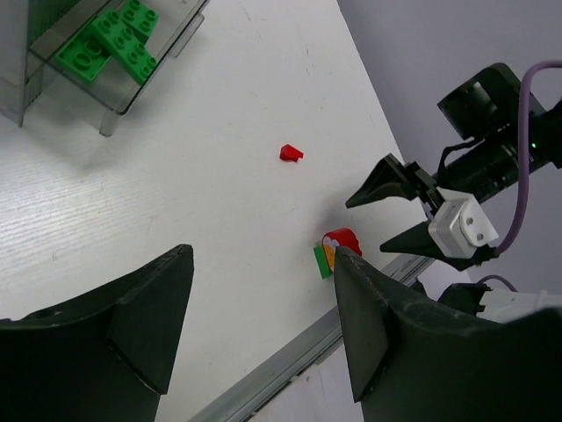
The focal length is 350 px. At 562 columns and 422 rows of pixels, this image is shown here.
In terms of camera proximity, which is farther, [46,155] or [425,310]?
[46,155]

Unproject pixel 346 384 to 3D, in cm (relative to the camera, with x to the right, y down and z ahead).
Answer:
(10.1, 23.8, 48.0)

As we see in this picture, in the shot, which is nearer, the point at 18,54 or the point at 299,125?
the point at 18,54

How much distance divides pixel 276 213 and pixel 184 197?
0.134 meters

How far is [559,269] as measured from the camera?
64.2 centimetres

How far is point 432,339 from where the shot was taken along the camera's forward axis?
2.12 inches

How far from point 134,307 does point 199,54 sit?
0.456 meters

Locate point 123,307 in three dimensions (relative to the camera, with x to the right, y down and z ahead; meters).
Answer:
(-0.037, 0.023, 0.083)

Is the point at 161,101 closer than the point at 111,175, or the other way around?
the point at 111,175

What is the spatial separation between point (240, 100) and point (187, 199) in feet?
0.577

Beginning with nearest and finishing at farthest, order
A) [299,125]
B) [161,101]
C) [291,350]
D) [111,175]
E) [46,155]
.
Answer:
[46,155] < [111,175] < [161,101] < [291,350] < [299,125]

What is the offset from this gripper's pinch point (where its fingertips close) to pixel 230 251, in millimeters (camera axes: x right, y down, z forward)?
(-49, 29, 276)

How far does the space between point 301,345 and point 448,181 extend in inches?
10.77

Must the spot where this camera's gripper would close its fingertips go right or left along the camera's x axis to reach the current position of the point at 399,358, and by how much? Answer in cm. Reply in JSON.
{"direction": "right", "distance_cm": 3.0}

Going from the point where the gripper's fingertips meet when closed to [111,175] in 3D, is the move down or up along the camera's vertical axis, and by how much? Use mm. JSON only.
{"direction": "up", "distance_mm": 58}

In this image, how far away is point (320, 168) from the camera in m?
0.562

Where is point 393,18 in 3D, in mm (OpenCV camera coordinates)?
(249, -407, 711)

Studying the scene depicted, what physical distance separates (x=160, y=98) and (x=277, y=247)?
0.789 feet

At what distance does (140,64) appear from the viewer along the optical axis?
332 millimetres

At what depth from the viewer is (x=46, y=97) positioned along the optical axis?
343 millimetres

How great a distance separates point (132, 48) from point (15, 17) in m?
0.117

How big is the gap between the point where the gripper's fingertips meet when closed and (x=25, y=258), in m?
0.263

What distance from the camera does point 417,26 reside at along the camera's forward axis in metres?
0.685

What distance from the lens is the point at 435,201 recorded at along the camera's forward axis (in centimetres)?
36.0

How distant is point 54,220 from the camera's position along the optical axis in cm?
32.1

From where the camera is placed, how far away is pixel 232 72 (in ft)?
1.630

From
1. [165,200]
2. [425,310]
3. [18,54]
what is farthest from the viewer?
[165,200]
